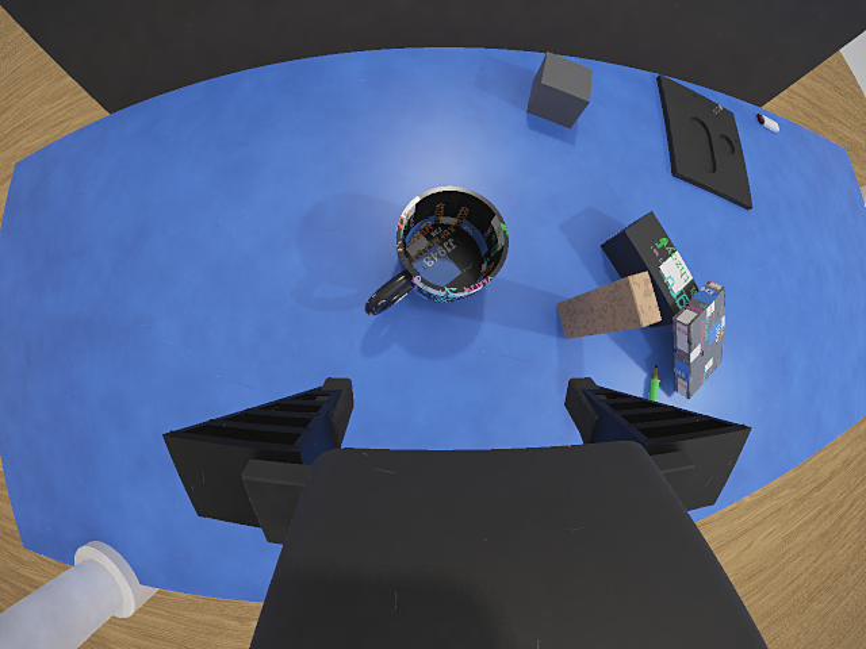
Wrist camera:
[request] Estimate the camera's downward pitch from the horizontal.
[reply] About 83°.
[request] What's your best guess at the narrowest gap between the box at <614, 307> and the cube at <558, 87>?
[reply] About 6.9 inches.
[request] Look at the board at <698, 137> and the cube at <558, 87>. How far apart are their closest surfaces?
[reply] About 4.7 inches.
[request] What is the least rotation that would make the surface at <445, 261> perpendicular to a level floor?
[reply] About 90°.
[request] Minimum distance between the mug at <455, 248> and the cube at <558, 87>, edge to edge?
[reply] About 5.6 inches.
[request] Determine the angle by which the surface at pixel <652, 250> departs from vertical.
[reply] About 90°.
